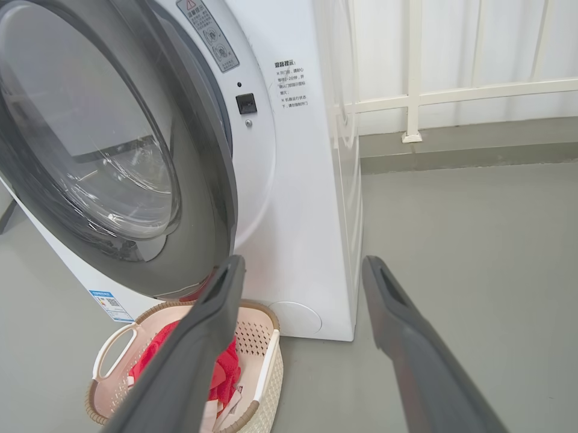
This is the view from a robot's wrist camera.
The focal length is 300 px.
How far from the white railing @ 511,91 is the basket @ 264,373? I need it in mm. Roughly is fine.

1282 mm

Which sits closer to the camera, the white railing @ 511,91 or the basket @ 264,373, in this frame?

the basket

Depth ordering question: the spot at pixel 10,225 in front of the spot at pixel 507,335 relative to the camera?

nope

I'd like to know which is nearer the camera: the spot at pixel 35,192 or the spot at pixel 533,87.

the spot at pixel 35,192

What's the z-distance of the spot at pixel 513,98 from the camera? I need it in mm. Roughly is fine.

1223 mm

